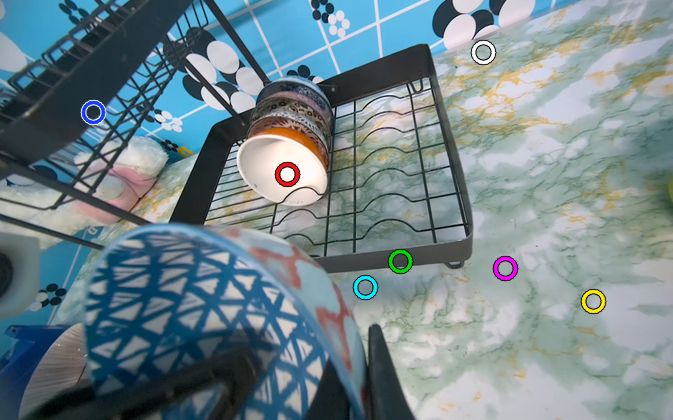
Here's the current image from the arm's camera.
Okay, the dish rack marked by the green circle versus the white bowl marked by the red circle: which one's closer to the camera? The dish rack
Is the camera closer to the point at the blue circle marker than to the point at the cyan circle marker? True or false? True
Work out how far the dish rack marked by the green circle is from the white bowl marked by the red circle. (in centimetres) 21.4 centimeters
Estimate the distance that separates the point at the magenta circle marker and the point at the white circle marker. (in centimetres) 34.0 centimeters
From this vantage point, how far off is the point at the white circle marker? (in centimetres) 38.7 centimeters
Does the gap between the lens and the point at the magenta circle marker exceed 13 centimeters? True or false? True
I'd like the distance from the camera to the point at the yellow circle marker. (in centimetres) 19.9 centimeters
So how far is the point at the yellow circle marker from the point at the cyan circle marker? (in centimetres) 20.2 centimeters
